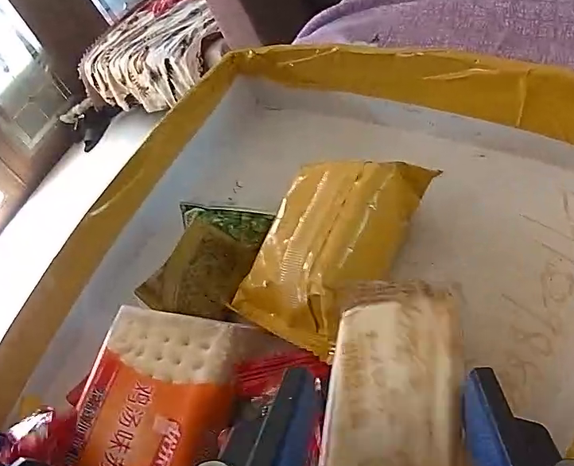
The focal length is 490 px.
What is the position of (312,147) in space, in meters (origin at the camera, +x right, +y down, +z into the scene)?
(0.012, -0.043, 0.245)

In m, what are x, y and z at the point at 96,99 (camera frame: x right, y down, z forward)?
(-1.084, -0.732, 2.520)

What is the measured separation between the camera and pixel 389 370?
12.9 cm

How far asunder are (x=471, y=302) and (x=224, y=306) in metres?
0.097

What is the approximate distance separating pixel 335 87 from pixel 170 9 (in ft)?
6.994

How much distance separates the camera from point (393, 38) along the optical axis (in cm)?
27.7

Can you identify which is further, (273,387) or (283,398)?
(273,387)

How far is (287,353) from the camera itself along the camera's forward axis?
0.545ft

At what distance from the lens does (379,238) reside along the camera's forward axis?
0.170 meters

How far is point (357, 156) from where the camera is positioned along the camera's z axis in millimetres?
226

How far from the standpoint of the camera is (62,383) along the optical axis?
0.226m

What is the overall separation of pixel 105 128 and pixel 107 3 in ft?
2.914

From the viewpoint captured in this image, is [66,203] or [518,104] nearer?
[518,104]

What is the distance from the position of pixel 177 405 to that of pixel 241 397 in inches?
0.88

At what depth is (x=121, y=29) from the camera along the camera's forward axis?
7.575 feet

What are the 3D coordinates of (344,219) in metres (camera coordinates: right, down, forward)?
(0.020, -0.004, 0.167)

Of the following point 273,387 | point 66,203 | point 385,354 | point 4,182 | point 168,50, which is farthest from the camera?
point 4,182

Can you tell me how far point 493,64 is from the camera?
0.171 m

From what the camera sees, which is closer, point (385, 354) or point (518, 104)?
point (385, 354)

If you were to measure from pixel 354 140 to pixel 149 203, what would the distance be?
11.2 centimetres

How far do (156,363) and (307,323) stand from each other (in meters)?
0.058

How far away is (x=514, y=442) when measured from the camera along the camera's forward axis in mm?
83

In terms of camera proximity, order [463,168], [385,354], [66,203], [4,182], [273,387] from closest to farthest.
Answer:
[385,354] < [273,387] < [463,168] < [66,203] < [4,182]
